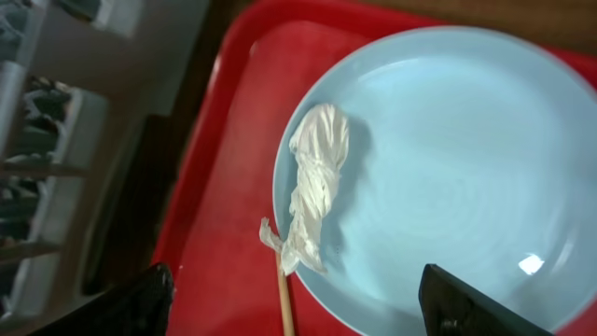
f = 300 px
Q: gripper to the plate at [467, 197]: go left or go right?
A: Right.
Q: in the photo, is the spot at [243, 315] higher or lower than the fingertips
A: Lower.
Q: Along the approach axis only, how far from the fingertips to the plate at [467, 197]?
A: 8.6cm.
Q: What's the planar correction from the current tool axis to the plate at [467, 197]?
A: Right 10.3cm; down 2.0cm.
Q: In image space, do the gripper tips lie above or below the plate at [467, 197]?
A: Below.
